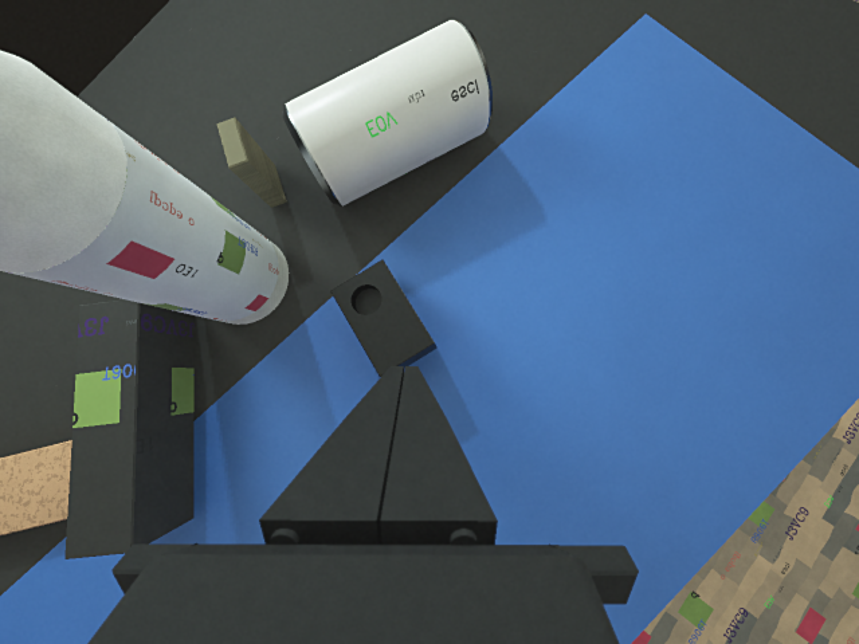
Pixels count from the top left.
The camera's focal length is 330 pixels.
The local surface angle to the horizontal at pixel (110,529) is 0°.
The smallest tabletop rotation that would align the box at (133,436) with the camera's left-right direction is 83°.
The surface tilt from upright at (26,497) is 90°.
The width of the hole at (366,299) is 19 mm.
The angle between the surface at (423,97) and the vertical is 55°.
